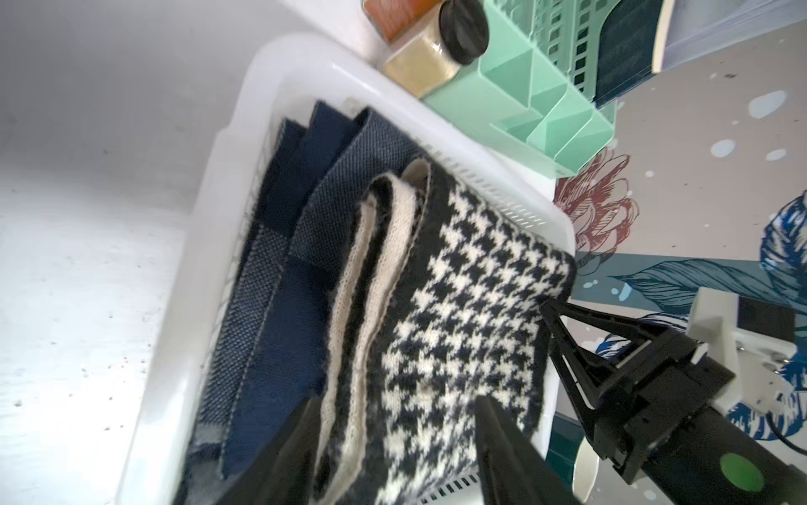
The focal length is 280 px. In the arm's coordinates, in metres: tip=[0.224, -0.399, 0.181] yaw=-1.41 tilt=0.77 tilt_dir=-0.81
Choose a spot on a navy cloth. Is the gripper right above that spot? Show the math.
Navy cloth: pixel (306, 218)
Spot straight below the gripper: (322, 347)
Error right in the image ≈ 0.002 m
Error up in the image ≈ 0.061 m
Image right, in the arm's axes = (cos(yaw), sin(yaw)) = (cos(-1.41), sin(-1.41)) = (0.160, -0.987)
Image up, in the arm's axes = (-sin(yaw), cos(yaw)) = (0.987, 0.160)
Move = error right × image right + error up × image up = 0.002 × (0.160, -0.987) + 0.061 × (0.987, 0.160) = (0.061, 0.008) m
New position = tip + move = (0.224, -0.399) + (0.061, 0.008) = (0.285, -0.391) m
Distance to move = √(0.061² + 0.008²) = 0.062 m
Lined up (within 0.02 m)? 0.062 ≥ 0.02, so no
